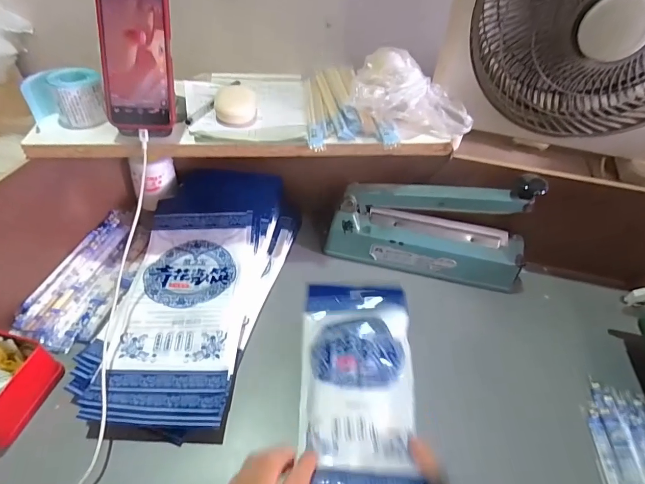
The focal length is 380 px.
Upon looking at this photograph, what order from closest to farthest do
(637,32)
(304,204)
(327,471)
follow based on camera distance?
(327,471) < (637,32) < (304,204)

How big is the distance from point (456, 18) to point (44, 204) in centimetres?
62.3

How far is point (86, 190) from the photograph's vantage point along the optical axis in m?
0.57

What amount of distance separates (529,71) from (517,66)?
0.02 meters

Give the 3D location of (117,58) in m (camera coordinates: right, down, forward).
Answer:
(-0.243, -0.217, 0.452)

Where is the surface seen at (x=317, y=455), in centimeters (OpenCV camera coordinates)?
(-0.5, 20.4, 36.5)

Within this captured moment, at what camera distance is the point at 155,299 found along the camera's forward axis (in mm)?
514

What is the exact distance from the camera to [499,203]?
532 mm

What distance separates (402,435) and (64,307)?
18.35 inches

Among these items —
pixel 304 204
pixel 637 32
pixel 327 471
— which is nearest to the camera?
pixel 327 471

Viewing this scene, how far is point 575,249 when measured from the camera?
65.9 centimetres

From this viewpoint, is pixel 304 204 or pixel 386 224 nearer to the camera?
pixel 386 224

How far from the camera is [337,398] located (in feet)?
1.38

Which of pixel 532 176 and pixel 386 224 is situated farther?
pixel 386 224

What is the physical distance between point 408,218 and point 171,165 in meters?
0.41

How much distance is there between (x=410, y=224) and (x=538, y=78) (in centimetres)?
26.9

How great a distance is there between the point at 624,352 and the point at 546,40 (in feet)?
1.45

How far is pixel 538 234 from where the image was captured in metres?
0.69

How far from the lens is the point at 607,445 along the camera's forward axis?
1.452 feet

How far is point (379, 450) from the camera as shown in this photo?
1.222ft

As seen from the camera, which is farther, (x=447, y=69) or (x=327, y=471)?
(x=447, y=69)

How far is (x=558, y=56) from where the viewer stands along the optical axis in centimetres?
51.2

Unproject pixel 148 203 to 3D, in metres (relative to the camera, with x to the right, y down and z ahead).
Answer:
(-0.299, -0.065, 0.656)
